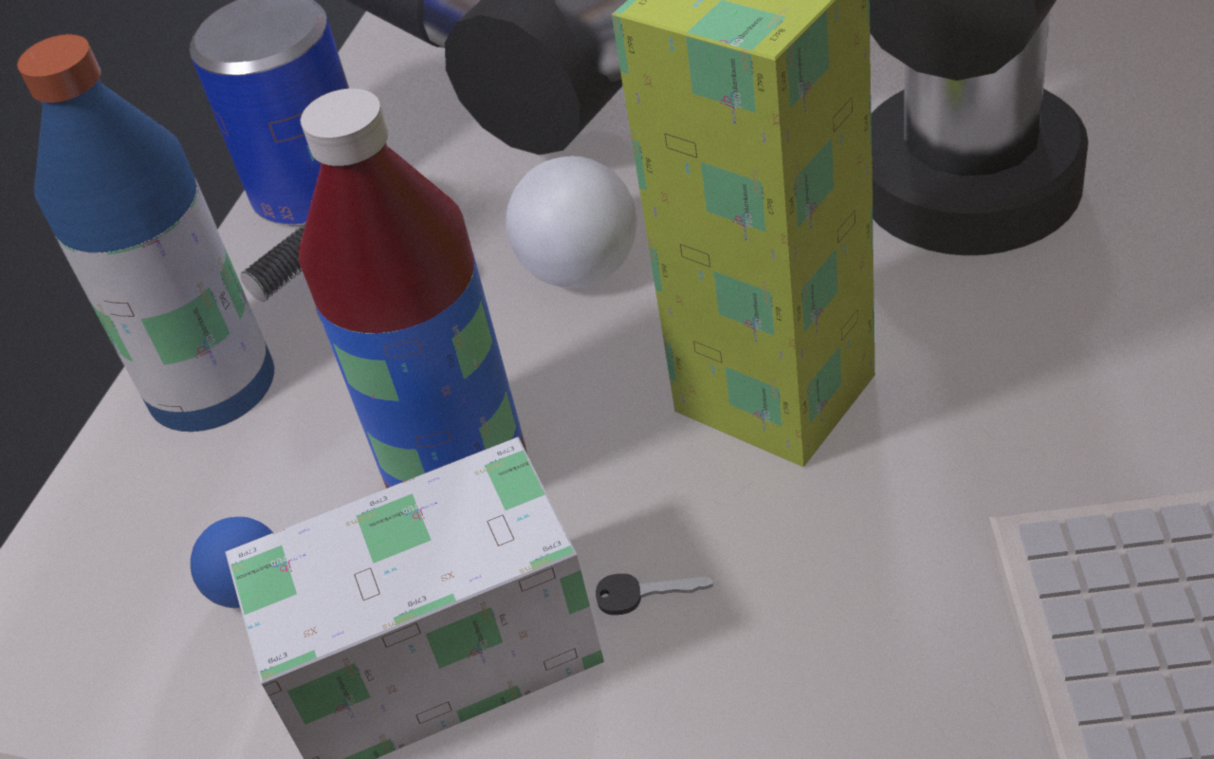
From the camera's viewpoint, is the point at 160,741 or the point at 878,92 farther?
the point at 878,92

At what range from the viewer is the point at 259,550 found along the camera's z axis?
578 mm

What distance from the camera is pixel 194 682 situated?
0.630 m

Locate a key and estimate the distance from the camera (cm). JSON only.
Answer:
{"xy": [633, 591], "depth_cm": 62.7}

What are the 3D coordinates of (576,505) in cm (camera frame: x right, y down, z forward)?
(-1.4, 5.7, 66.9)

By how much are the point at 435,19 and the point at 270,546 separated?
0.358 metres

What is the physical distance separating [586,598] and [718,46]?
0.704 ft

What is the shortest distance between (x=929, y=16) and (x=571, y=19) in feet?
0.631

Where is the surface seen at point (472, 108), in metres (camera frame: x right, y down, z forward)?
(-0.074, -0.150, 0.819)

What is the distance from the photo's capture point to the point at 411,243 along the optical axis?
0.569m

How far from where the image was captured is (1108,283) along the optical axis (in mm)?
718

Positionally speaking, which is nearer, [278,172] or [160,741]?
[160,741]

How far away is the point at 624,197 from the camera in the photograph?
2.422ft

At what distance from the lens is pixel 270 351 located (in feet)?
2.523

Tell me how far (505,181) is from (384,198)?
11.16 inches

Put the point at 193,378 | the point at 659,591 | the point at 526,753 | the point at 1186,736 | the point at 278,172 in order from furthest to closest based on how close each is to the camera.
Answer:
the point at 278,172 > the point at 193,378 > the point at 659,591 > the point at 526,753 > the point at 1186,736

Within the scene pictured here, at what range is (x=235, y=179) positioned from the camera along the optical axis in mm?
2032

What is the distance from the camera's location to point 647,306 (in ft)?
2.469
